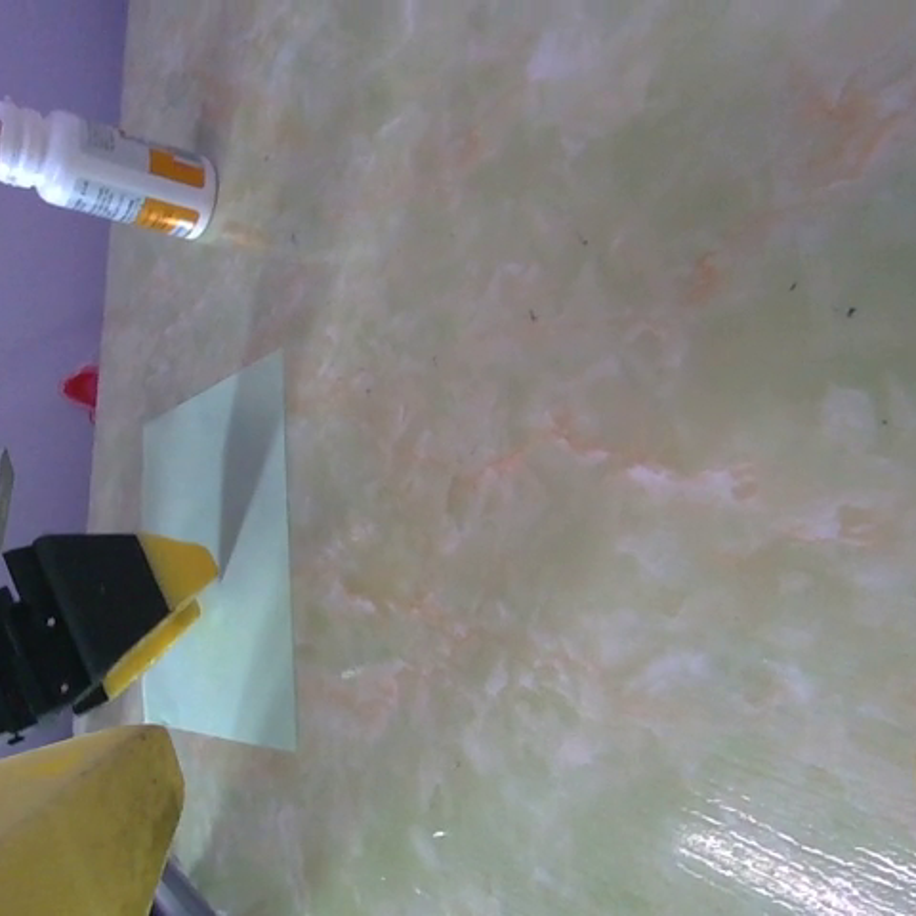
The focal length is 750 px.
Question: sideways and vertical correction to aim the gripper at the marble? Measure in centimetres. A rough figure will do.
Answer: That's 5 cm right and 2 cm up.

Question: How far do the fingertips need to slide left or right to match up with the small white bottle? Measure in centimetres. A rough figure will do.
Answer: Looks like 24 cm left.

Question: Is the separation between the paper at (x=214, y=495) and the tool tip below 26 cm? Answer yes or no.
Answer: no

Question: The small white bottle: does the gripper go up or down in its camera picture to point straight at it?
Answer: Up in the wrist-cam view.

Question: What's the distance to the marble from the camera position? Measure in centimetres. A rough figure will do.
Answer: The marble sits about 21 cm away.

